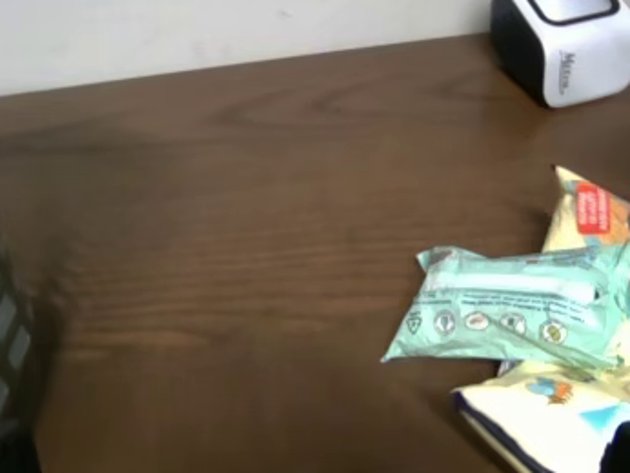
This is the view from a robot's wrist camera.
From the hand's current position, the green packet is to the right.
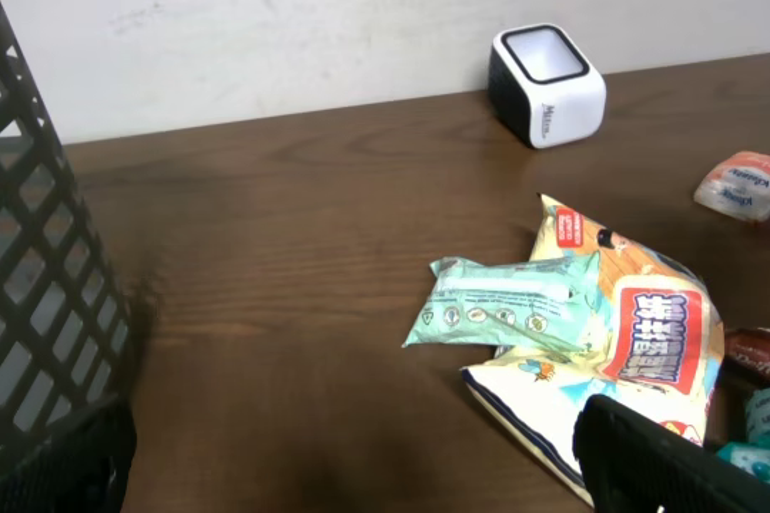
From the hand's current position, the green packet is to the right.
